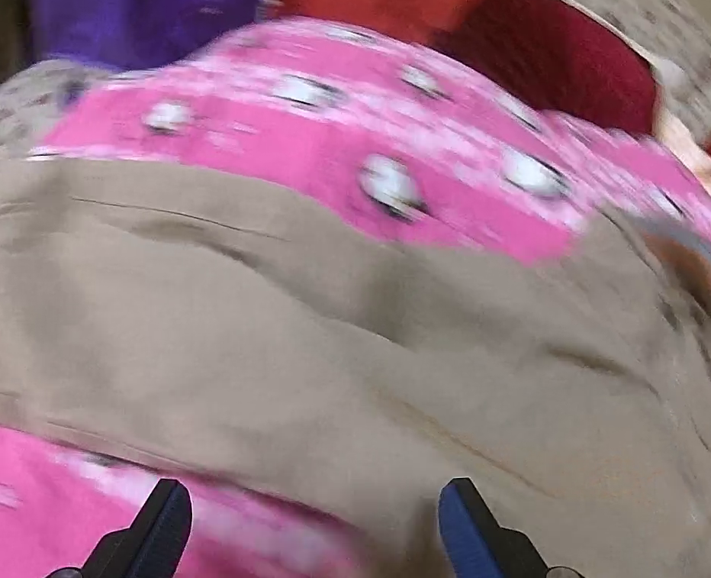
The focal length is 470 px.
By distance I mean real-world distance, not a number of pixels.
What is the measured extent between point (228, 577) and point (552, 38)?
0.837m

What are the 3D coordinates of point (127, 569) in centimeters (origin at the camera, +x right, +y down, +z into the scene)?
(-4.1, 5.0, 6.6)

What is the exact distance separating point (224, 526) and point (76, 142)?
298mm

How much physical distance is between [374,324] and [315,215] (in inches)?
2.37

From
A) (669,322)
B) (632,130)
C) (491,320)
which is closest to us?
(491,320)

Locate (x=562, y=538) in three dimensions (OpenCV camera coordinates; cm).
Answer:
(9.7, 10.8, 17.6)

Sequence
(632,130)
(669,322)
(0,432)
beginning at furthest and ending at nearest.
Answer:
(632,130) > (669,322) > (0,432)

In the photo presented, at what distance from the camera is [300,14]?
72.2 cm

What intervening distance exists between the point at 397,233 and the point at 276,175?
8.5 centimetres

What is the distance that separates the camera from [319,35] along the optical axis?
41.4 centimetres

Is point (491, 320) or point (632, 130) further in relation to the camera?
point (632, 130)

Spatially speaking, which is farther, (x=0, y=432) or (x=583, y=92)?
(x=583, y=92)

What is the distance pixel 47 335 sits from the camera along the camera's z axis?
16.8 centimetres

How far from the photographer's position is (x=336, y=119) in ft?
1.063

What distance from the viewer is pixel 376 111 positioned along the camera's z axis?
1.088 feet

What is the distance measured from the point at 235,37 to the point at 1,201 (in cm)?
30.9

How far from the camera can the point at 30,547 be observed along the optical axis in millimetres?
130

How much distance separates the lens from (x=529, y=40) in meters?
0.675

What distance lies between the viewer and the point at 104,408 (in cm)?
15.7

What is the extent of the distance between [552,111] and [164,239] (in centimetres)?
66.1

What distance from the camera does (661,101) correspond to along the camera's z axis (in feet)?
2.133

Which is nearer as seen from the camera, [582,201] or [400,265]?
[400,265]

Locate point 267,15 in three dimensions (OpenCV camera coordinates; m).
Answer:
(-0.148, -0.514, 0.757)
